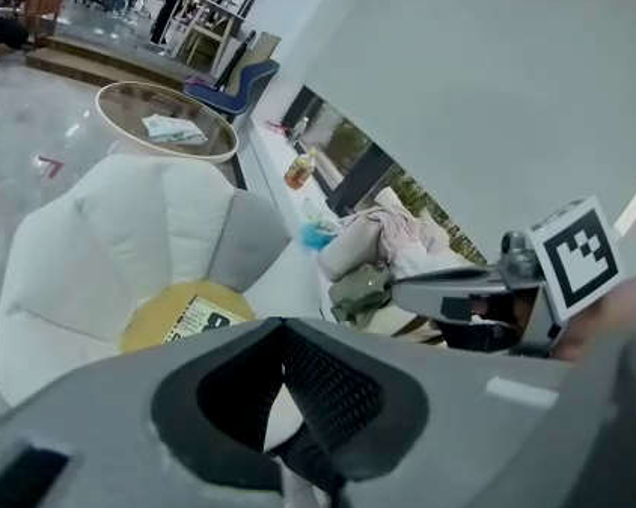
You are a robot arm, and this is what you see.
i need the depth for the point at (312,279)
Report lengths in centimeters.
About 77.2 cm
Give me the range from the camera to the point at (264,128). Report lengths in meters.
About 1.324 m
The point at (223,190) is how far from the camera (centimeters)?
About 63.1 cm
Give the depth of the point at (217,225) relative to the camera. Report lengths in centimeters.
About 63.2 cm
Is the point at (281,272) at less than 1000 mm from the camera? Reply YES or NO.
YES
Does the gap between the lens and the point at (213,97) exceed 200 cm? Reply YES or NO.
NO
